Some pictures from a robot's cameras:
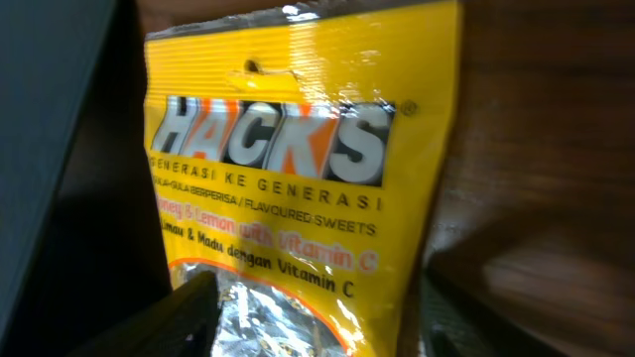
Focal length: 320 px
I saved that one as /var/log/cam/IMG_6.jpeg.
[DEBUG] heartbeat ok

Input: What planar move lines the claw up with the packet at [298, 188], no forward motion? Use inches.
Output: 0.2 in to the left / 1.2 in up
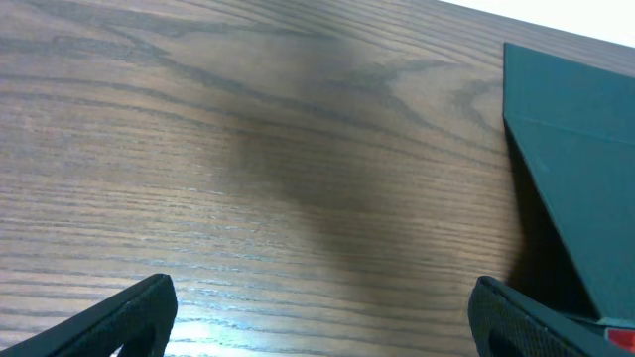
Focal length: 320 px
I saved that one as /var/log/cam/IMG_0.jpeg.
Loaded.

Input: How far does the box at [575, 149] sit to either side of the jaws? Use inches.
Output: 9.6 in to the right
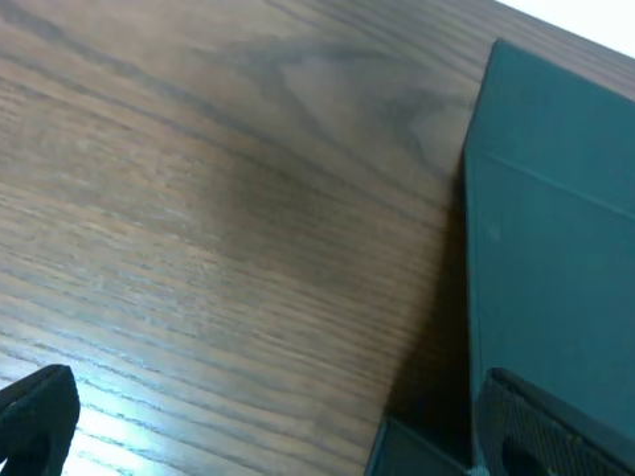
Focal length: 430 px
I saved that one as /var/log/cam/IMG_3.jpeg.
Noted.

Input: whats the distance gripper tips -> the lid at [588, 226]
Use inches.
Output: ~10.6 in
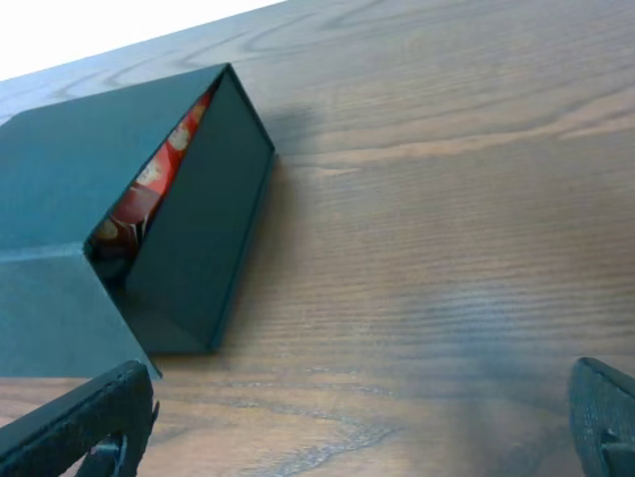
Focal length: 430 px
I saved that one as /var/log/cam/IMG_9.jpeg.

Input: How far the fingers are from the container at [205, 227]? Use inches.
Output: ~7.7 in
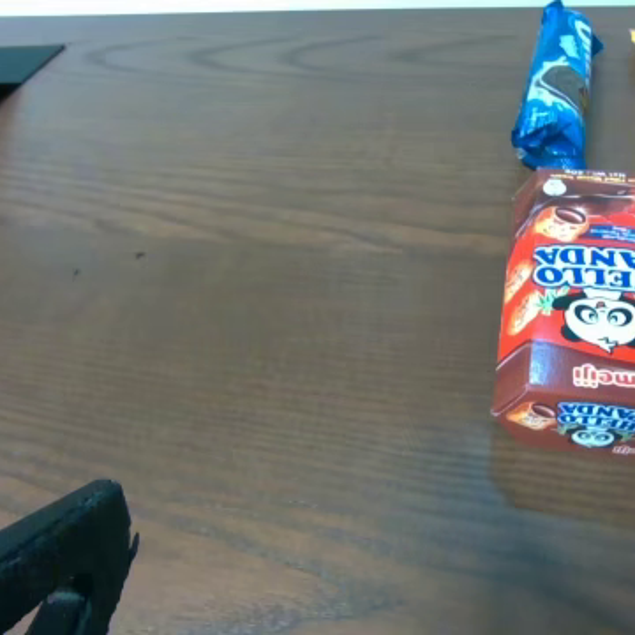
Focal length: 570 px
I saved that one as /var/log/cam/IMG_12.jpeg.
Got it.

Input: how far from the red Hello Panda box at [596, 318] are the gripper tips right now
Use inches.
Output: ~6.2 in
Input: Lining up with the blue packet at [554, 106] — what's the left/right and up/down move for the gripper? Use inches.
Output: 3.6 in to the right / 1.7 in up
